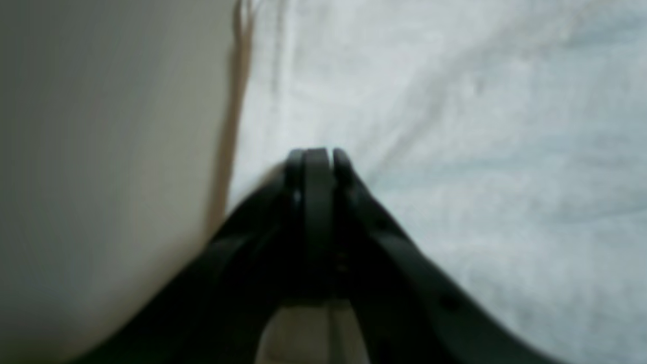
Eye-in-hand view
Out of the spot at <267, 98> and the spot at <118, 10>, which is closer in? the spot at <267, 98>
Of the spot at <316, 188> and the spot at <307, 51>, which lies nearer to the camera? the spot at <316, 188>
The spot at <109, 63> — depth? around 16.3 cm
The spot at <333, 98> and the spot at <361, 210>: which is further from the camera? the spot at <333, 98>
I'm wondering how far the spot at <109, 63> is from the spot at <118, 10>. around 2.8 cm
